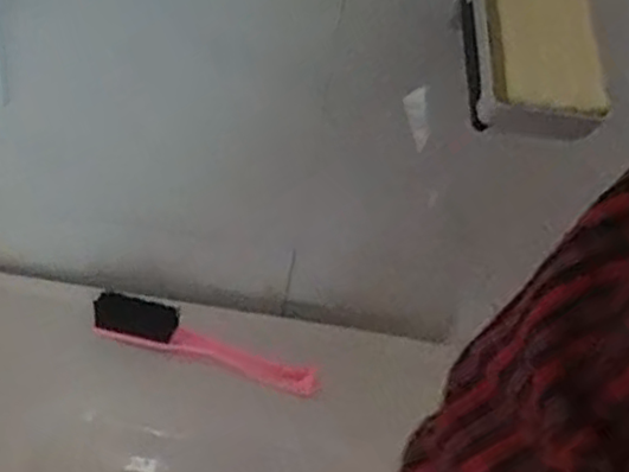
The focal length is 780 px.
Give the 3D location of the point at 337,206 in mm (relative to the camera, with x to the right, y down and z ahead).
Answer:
(16, -26, 702)

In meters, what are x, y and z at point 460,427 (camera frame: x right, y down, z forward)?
(0.065, 0.090, 0.387)

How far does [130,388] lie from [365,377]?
219mm

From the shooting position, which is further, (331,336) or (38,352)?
(331,336)

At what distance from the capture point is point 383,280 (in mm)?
746

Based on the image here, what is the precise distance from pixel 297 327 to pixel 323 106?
8.30 inches

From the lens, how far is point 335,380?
732 millimetres

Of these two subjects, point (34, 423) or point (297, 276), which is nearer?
point (34, 423)

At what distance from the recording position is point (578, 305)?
0.356 meters

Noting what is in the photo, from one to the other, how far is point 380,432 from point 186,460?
18.2cm

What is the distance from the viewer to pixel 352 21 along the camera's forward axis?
608mm

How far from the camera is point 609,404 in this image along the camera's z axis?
34.7cm

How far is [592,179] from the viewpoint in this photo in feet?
2.370

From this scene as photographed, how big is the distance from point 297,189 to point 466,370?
30.7cm

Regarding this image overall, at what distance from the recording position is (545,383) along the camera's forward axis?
0.351m

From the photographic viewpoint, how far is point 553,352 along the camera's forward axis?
1.180 ft

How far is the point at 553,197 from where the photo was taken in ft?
2.418

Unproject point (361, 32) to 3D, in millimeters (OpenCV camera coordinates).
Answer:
(33, -157, 618)

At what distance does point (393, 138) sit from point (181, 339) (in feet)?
0.830

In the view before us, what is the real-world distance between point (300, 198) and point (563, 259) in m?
0.343
